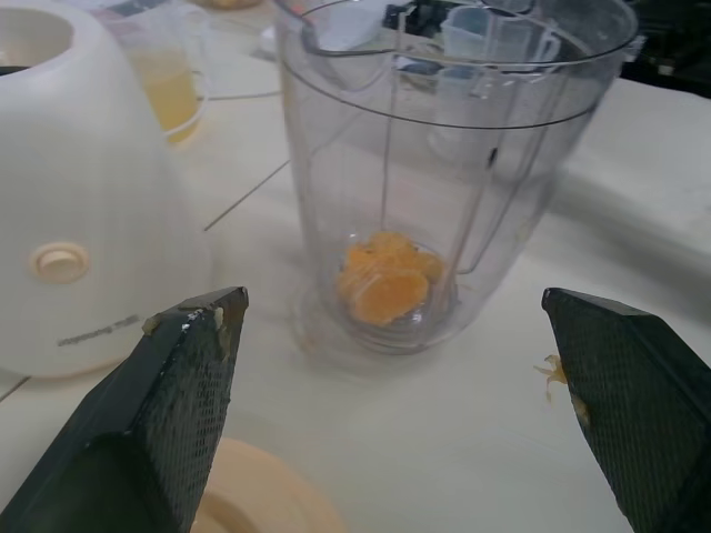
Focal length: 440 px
- please estimate depth for the point at (122, 70)
Answer in centimetres. Format: JSON
- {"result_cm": 19.7}
- Would you say the point at (63, 261) or the point at (658, 484) is farther from the camera? Format: JSON
- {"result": "point at (63, 261)"}
- Please report the distance between the lens and the point at (392, 372). Answer in centimetres. Format: JSON
- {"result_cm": 24.8}
- Report the point-to-point distance between the point at (236, 496) and the point at (658, 484). Answer in centimetres. Format: JSON
- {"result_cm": 16.0}
- Any idea how far the point at (212, 93) is from the point at (63, 261) (centimetres)? Format: JSON
- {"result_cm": 31.4}
- Find the depth of the point at (236, 496). Answer in centimetres. Format: JSON
- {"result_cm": 17.9}
